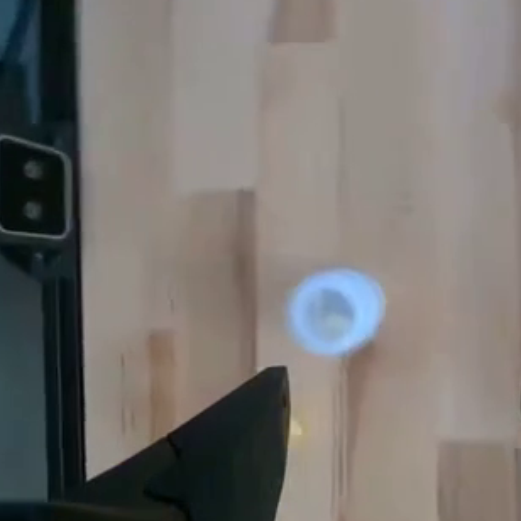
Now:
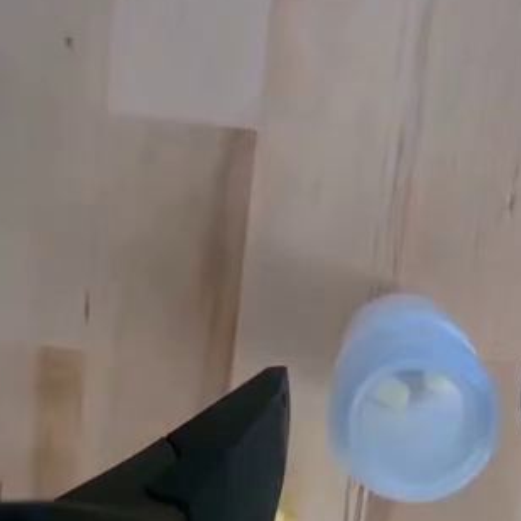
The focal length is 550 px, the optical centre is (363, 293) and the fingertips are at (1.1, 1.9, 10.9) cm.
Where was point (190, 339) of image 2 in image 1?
[231, 316]
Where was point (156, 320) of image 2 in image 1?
[211, 307]
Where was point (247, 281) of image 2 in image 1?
[260, 277]
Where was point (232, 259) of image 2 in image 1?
[249, 266]
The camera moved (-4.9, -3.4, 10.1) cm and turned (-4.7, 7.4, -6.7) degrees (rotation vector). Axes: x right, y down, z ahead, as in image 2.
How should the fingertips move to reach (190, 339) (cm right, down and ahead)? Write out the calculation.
Match in image 1: (231, 316)
Lens distortion: small
With the camera's turn undone = (231, 316) rotated by (4.7, -7.4, 6.7) degrees = (154, 250)
Disparity in y = 250 - 339 = -89 px
Pixels from centre = 250 - 293 = -43 px
Depth = (focal length * move down - pixels from centre * move ahead) / disparity = (550 * (-3.4) - (-43) * 10.1) / (-89) = (-1870 - (-434.3)) / (-89) = -1435.7 / (-89) = 16.1 cm
Right of the camera = (x - centre x) * depth / focal length = (190 - 363) * 16.1 / 550 = -5.1 cm
Down from the camera = (y - centre y) * depth / focal length = (339 - 293) * 16.1 / 550 = 1.3 cm
Offset = (right, down, depth) - fingertips = (-5.1, 1.3, 16.1) - (1.1, 1.9, 10.9) = (-6.2, -0.6, 5.2) cm
If I closed now, would that point be between the fingertips? no
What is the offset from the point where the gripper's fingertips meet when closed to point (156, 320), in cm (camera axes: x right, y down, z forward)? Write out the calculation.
Match in image 1: (211, 307)
Lens distortion: small
With the camera's turn undone = (211, 307) rotated by (4.7, -7.4, 6.7) degrees = (133, 238)
Disparity in y = 238 - 320 = -82 px
Pixels from centre = 238 - 293 = -55 px
Depth = (focal length * move down - pixels from centre * move ahead) / disparity = (550 * (-3.4) - (-55) * 10.1) / (-82) = (-1870 - (-555.5)) / (-82) = -1314.5 / (-82) = 16.0 cm
Right of the camera = (x - centre x) * depth / focal length = (156 - 363) * 16.0 / 550 = -6.0 cm
Down from the camera = (y - centre y) * depth / focal length = (320 - 293) * 16.0 / 550 = 0.8 cm
Offset = (right, down, depth) - fingertips = (-6.0, 0.8, 16.0) - (1.1, 1.9, 10.9) = (-7.1, -1.1, 5.1) cm
If I closed now, would that point be between the fingertips? no
